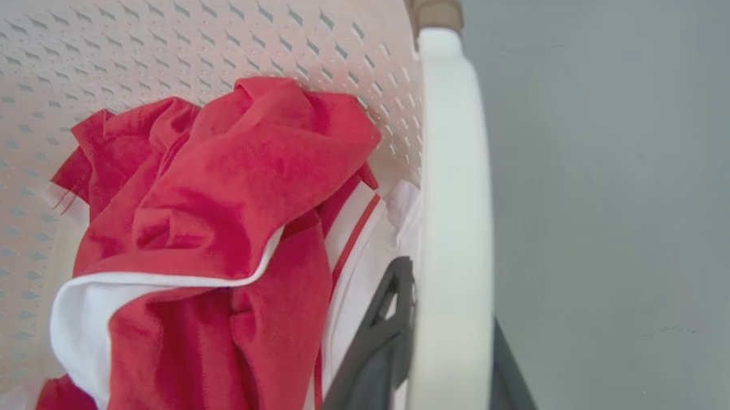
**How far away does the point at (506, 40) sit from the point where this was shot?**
I'd say 0.236 m.

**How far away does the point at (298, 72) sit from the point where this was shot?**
I'd say 0.170 m.

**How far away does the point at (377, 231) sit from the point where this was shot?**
I'd say 0.162 m.

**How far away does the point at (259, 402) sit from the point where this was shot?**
I'd say 0.141 m.

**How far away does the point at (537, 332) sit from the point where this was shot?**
I'd say 0.204 m.

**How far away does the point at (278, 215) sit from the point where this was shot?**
I'd say 0.138 m.

